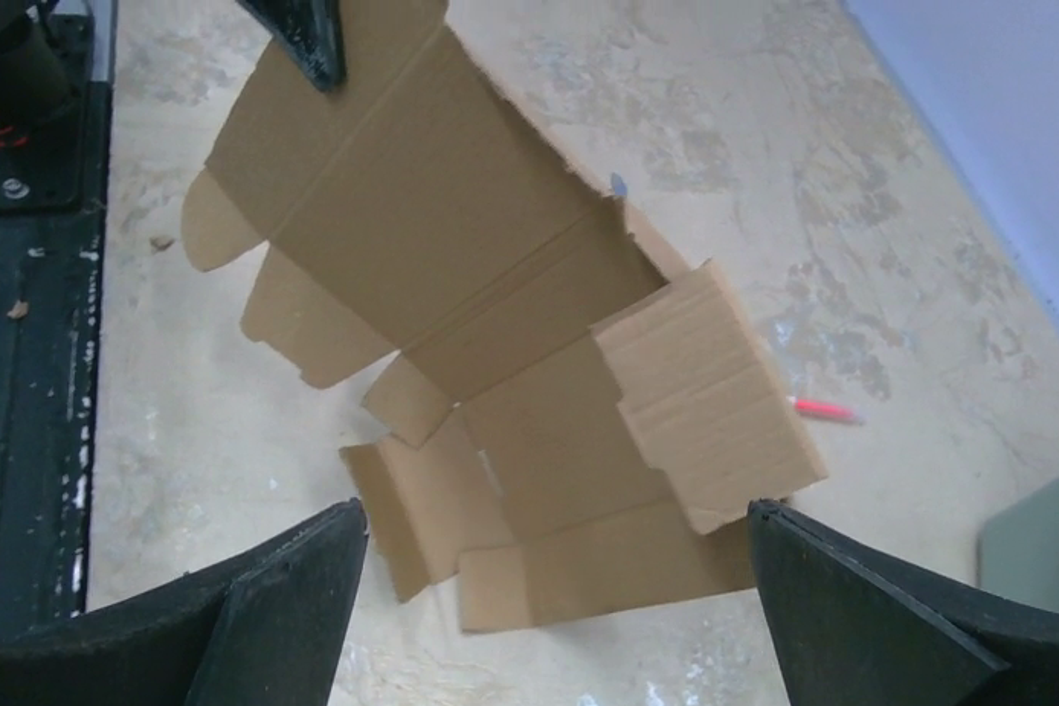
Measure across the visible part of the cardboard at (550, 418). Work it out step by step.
True size ≈ 25.3 cm
Edges: (344, 87), (664, 601)
Size in the image = √((664 − 344)² + (601 − 87)²) = 605 px
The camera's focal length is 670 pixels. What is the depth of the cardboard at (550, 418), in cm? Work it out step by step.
Depth = focal length × true size / size in the image = 670 × 25.3 / 605 = 28.0 cm
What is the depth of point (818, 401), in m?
0.473
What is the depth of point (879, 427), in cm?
47.1
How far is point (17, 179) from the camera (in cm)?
44.9
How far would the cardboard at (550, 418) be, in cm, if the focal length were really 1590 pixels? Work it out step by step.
Depth = focal length × true size / size in the image = 1590 × 25.3 / 605 = 66.5 cm
